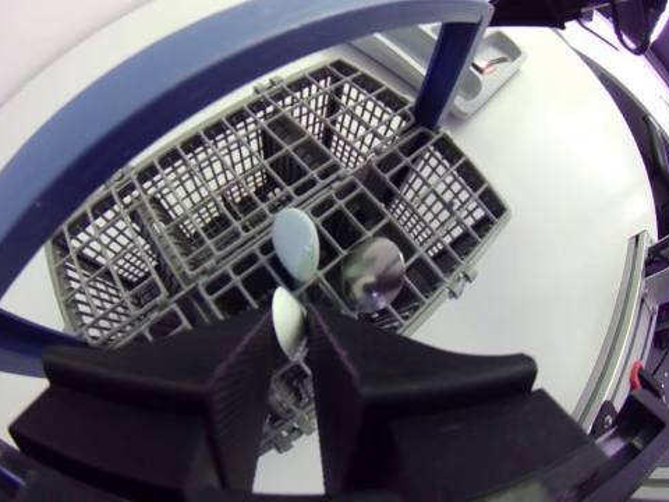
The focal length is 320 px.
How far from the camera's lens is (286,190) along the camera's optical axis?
0.458 feet

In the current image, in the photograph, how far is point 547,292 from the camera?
0.282 m

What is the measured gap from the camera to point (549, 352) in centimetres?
26.1

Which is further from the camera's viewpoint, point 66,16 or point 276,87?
point 66,16

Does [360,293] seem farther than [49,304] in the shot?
No

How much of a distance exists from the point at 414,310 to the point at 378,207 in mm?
50

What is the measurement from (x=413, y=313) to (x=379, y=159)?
7.7 centimetres

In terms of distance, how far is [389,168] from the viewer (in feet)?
0.535

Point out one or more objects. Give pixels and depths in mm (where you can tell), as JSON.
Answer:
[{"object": "blue handle", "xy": [142, 84], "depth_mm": 37}, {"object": "pale spoon", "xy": [287, 324]}, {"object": "dark metal spoon", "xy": [372, 268], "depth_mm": 120}]

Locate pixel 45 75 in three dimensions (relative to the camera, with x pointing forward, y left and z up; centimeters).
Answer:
(28.7, 46.3, 28.0)

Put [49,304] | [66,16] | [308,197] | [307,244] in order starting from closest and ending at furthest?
1. [307,244]
2. [308,197]
3. [49,304]
4. [66,16]

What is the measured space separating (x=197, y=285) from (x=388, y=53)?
1.077 feet

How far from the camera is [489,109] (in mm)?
355

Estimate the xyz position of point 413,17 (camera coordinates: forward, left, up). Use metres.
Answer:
(0.064, -0.023, 0.059)

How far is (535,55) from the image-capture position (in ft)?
1.482

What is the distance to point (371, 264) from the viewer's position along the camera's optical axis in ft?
0.395

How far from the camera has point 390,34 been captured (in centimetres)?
36.2

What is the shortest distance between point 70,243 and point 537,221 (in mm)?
413
